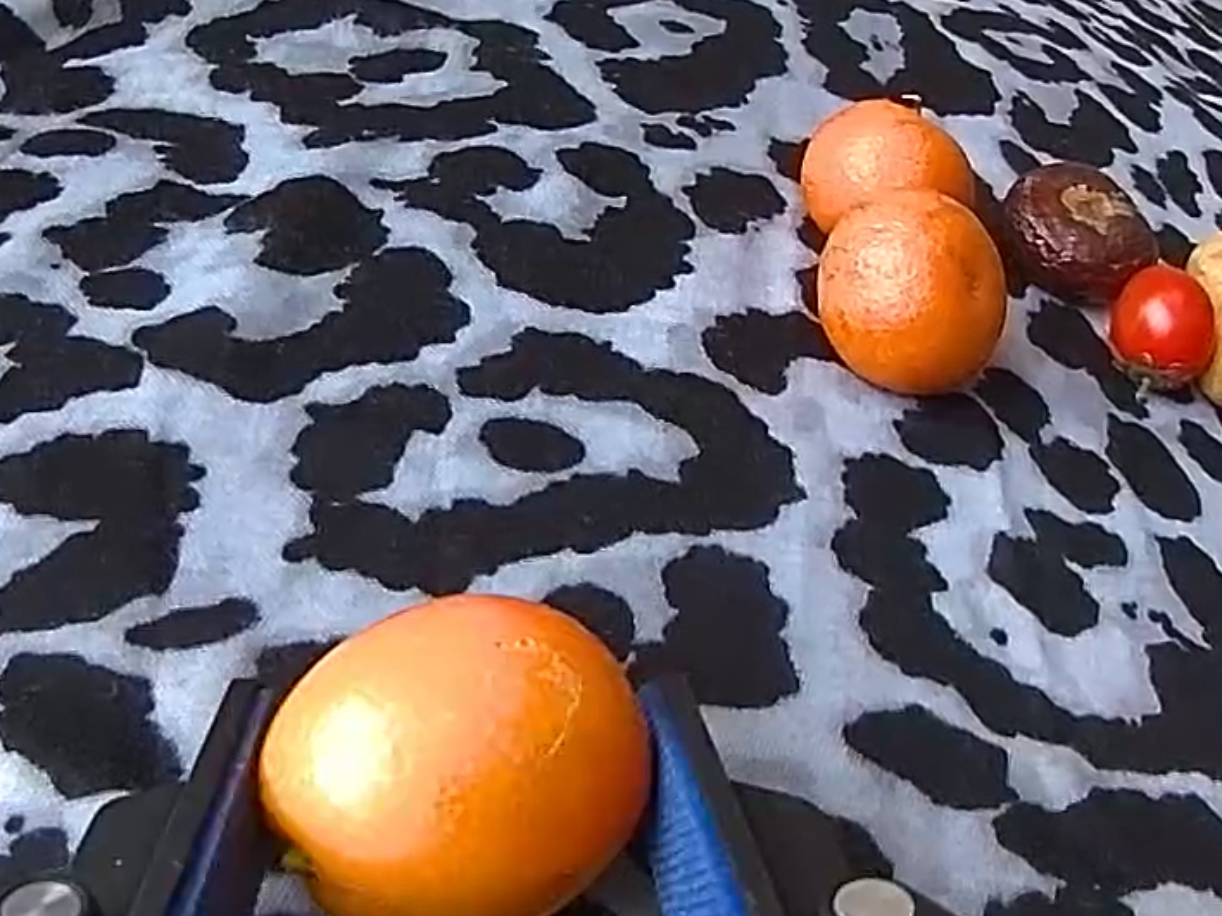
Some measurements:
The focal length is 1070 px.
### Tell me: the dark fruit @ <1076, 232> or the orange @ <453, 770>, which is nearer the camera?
the orange

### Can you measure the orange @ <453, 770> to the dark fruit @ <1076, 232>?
approx. 205 millimetres

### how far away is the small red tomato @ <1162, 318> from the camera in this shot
approx. 199 millimetres

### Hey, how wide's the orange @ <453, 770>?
approx. 38 millimetres

